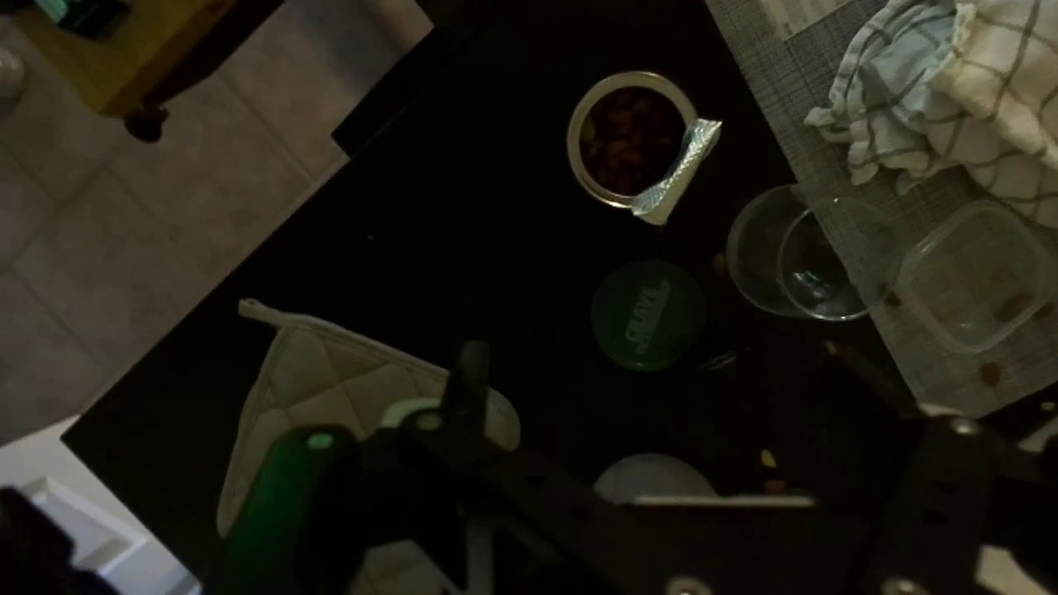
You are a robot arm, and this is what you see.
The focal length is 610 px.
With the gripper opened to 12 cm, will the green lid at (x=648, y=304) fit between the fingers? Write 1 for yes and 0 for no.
1
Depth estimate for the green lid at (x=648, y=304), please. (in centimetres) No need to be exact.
46 cm
